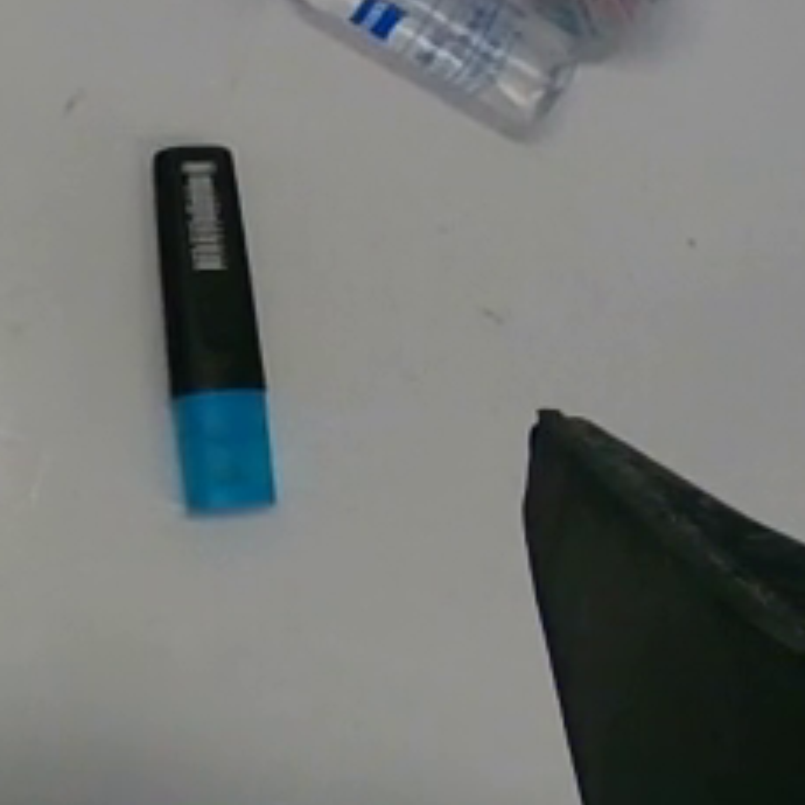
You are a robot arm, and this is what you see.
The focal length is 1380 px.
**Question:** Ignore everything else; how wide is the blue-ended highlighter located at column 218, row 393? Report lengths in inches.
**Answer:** 1.0

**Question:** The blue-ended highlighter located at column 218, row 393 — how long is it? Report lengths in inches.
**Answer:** 4.0

